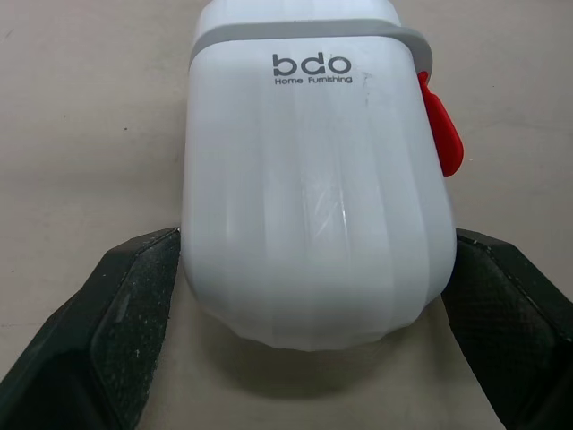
depth from camera for the spot at pixel column 253, row 28
Answer in cm. Number only.
9

If you measured straight from the spot at pixel column 253, row 28 to the spot at pixel column 143, row 202 with a ruler, what would you get (cm)? Number only.
6

The spot at pixel column 23, row 320 and the spot at pixel column 199, row 286: which of them is farther from the lens?
spot at pixel column 23, row 320

In this picture, how far from the camera is the spot at pixel column 155, row 222 (cm)? Number only.
11

